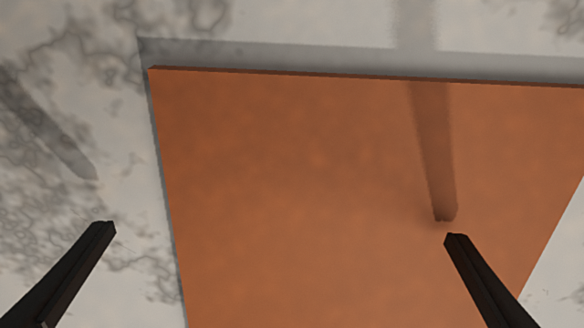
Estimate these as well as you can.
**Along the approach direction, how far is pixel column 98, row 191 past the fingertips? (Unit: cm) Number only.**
0.8

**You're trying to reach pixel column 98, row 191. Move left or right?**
left

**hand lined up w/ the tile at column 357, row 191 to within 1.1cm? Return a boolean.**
False

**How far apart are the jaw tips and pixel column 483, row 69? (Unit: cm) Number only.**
6.2

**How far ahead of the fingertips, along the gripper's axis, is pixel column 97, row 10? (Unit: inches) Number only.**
0.4

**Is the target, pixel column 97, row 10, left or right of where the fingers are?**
left

